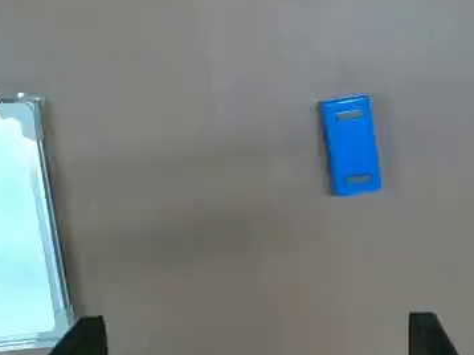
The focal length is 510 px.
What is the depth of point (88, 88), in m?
0.591
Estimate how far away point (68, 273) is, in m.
0.615
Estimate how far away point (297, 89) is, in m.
0.593
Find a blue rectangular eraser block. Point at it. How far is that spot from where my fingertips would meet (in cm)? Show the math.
Where the fingertips would meet: at (262, 317), depth ≈ 15.6 cm
Blue rectangular eraser block: at (346, 115), depth ≈ 56.5 cm
Ahead = object depth - fingertip depth = 56.5 - 15.6 = 40.9 cm
Right of the fingertips ≈ 7.0 cm
Down from the fingertips ≈ -7.8 cm
Straight-line distance = √(ahead² + right² + down²) = √(40.9² + 7.0² + (-7.8)²) = 42.2 cm
